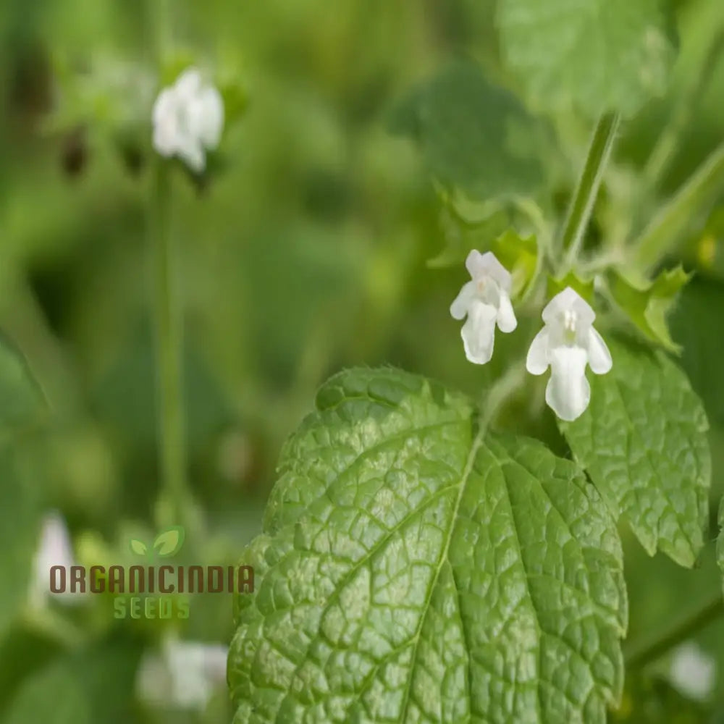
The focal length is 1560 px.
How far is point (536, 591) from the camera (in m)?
0.15
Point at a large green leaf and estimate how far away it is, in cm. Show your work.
Pixel: (649, 449)
Endpoints: (616, 343), (683, 565)
Size in pixels = √((683 - 616)² + (565 - 343)²) = 232 px
Actual size ≈ 2.3 cm
Distance from the camera = focal length × actual size / size in pixels = 1560 × 2.3 / 232 = 15.5 cm
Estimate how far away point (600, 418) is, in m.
0.16
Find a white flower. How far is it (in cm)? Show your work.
Pixel: (567, 353)
Endpoints: (567, 420), (569, 287)
Size in pixels = √((569 - 567)² + (420 - 287)²) = 133 px
Actual size ≈ 1.3 cm
Distance from the camera = focal length × actual size / size in pixels = 1560 × 1.3 / 133 = 15.2 cm
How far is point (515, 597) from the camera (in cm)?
14.6
